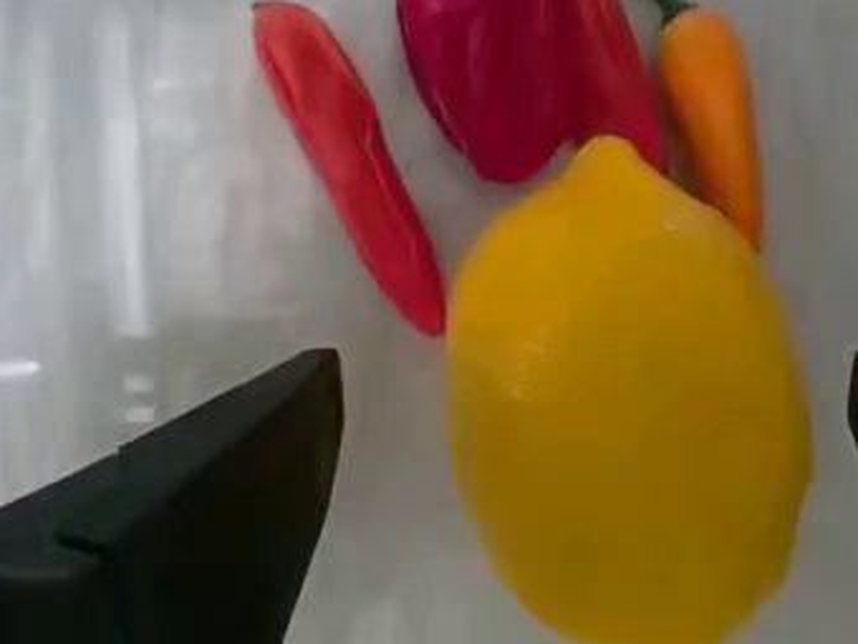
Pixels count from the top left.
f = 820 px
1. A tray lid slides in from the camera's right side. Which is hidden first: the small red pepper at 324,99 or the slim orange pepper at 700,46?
the slim orange pepper
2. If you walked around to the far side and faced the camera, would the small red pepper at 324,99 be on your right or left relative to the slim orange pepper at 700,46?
right
